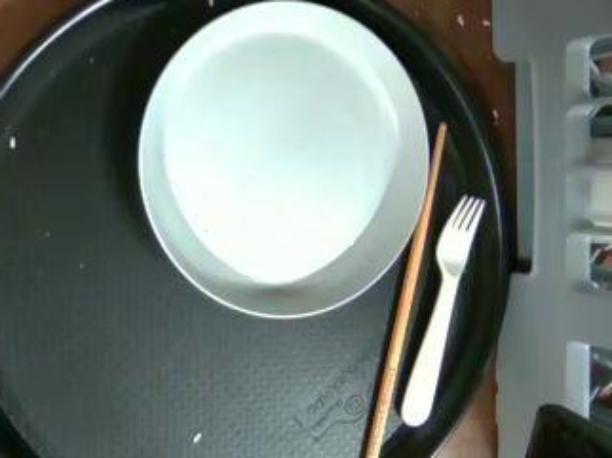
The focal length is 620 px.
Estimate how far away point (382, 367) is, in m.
0.418
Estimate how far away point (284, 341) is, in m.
0.393
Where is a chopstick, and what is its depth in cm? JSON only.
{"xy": [386, 392], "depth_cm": 41.3}
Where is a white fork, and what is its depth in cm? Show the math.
Pixel: (457, 234)
Edge pixels: (409, 425), (468, 197)
Apparent size = sqrt((468 - 409)^2 + (425 - 197)^2) = 236 px
Actual size: about 16.1 cm
Distance = focal length * actual size / apparent size = 620 * 16.1 / 236 = 42.3 cm
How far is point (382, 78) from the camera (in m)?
0.388
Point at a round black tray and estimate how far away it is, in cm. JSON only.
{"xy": [166, 411], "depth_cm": 37.0}
